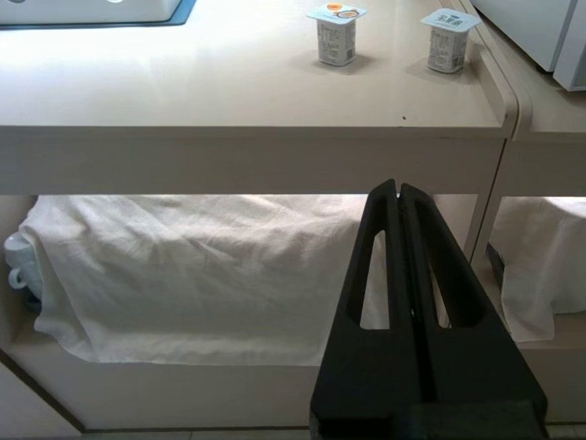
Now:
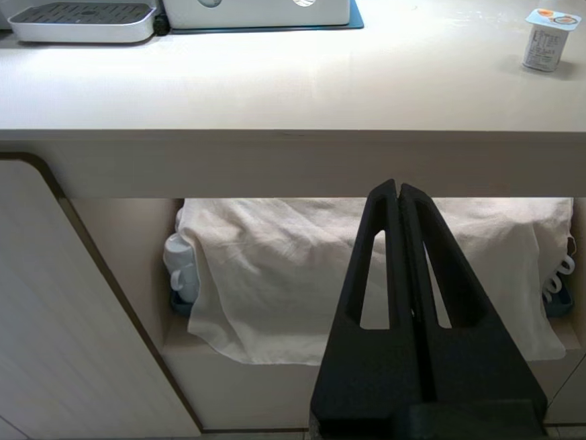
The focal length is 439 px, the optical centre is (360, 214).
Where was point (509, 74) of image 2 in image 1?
[297, 69]
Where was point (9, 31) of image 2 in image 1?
out of view
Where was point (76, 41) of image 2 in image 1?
out of view
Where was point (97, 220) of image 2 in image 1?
out of view
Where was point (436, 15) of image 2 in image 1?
[269, 11]
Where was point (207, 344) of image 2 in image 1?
[57, 342]
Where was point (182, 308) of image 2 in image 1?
[36, 307]
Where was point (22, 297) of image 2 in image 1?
out of view
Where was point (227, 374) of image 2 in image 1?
[84, 373]
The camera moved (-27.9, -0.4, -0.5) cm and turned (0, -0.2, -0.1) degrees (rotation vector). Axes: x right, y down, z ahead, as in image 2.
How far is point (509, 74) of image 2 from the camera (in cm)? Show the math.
Same point in image 1: (297, 69)
Lens distortion: small
With the camera's turn undone = (297, 69) rotated by (0, 0.2, 0.1) degrees = (299, 69)
Disparity in x = 299 − 509 = -210 px
Pixels from centre = 299 − 360 = -61 px
Depth = (focal length × move right − pixels from centre × move ahead) / disparity = (439 × (-27.9) − (-61) × (-0.5)) / (-210) = (-12248.1 − 30.5) / (-210) = -12278.6 / (-210) = 58.5 cm
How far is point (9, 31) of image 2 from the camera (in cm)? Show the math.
Same point in image 1: out of view, so can't triangulate
Depth ≈ 65.1 cm
